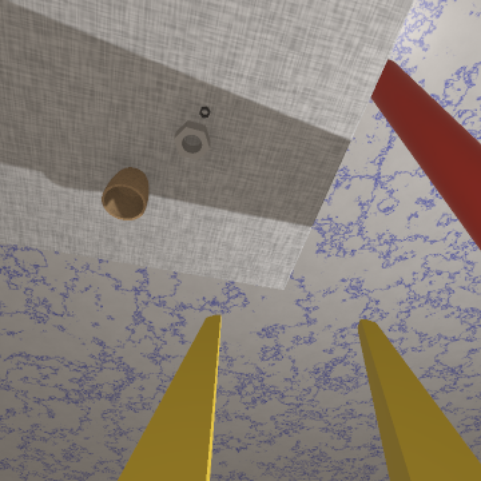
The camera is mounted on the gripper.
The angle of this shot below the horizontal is 51°.
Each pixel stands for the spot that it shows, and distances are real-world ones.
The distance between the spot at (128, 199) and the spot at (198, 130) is 119 mm.
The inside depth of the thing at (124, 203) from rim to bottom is 37 mm.
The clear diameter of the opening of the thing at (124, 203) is 40 mm.
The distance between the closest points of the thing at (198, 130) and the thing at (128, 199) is 49 mm.
